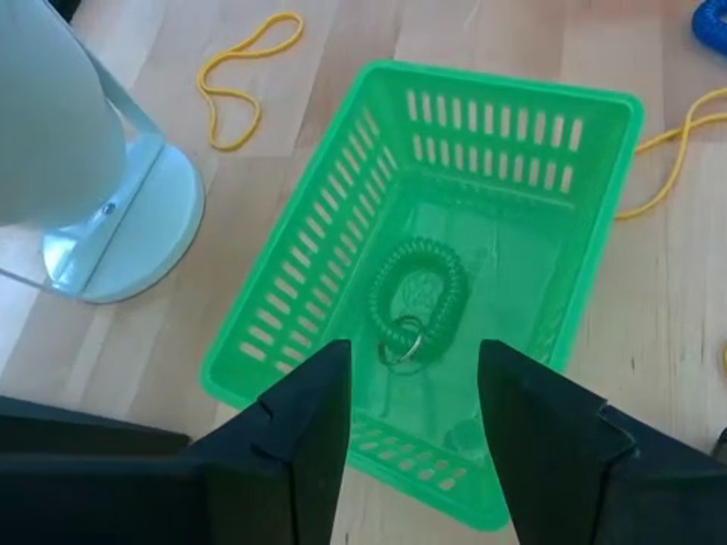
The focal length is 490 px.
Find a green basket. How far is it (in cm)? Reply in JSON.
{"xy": [473, 161], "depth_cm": 22.7}
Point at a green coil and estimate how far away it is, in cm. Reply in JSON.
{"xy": [418, 256], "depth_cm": 22.5}
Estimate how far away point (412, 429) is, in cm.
20.1
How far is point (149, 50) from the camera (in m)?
0.35
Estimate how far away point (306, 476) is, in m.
0.06
